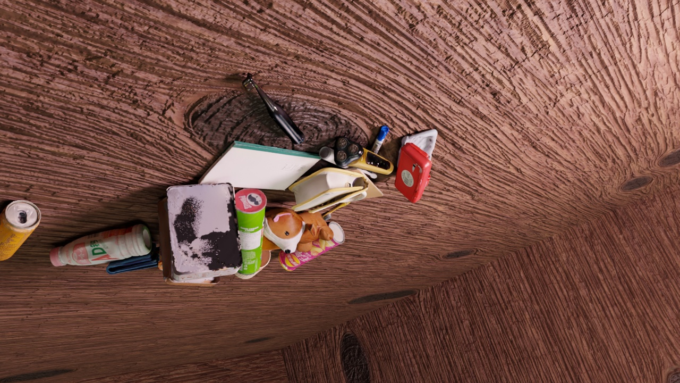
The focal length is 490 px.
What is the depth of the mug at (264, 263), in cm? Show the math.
Edge pixels: (239, 278), (270, 252)
Physical size ~ 11.6 cm
Size in the image = sqrt((270 - 239)**2 + (278 - 252)**2) = 40 px
Distance from the camera = focal length * physical size / size in the image = 490 * 11.6 / 40 = 142.1 cm
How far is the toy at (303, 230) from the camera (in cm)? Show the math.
Edge pixels: (263, 228), (333, 235)
Physical size ~ 17.3 cm
Size in the image = sqrt((333 - 263)**2 + (235 - 228)**2) = 70 px
Distance from the camera = focal length * physical size / size in the image = 490 * 17.3 / 70 = 121.1 cm
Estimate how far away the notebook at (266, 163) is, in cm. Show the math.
Edge pixels: (199, 183), (319, 158)
Physical size ~ 24.6 cm
Size in the image = sqrt((319 - 199)**2 + (183 - 158)**2) = 123 px
Distance from the camera = focal length * physical size / size in the image = 490 * 24.6 / 123 = 98.0 cm
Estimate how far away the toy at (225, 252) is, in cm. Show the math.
Edge pixels: (226, 231), (226, 267)
Physical size ~ 8.9 cm
Size in the image = 267 - 231 = 36 px
Distance from the camera = focal length * physical size / size in the image = 490 * 8.9 / 36 = 121.1 cm
